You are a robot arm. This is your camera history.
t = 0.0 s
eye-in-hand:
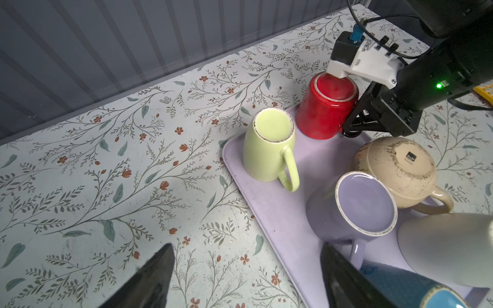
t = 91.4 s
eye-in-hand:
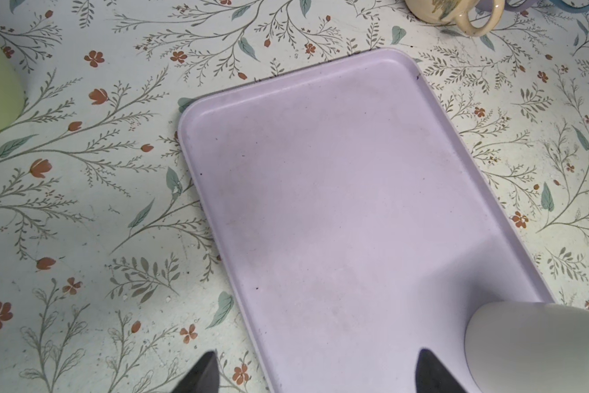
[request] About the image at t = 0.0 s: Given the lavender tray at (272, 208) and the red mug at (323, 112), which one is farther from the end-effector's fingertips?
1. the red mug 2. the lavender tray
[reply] 1
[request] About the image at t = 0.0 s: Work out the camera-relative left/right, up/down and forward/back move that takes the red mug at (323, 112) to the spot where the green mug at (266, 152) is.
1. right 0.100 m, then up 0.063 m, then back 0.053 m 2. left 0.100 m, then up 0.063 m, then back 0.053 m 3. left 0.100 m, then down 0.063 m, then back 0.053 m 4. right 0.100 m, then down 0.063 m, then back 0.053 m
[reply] 3
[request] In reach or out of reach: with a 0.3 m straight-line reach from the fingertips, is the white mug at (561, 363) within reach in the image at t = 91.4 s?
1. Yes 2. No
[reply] 1
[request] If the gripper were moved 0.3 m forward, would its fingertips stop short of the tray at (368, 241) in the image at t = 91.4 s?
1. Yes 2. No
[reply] 2
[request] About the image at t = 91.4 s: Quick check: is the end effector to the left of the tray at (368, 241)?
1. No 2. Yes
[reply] 2
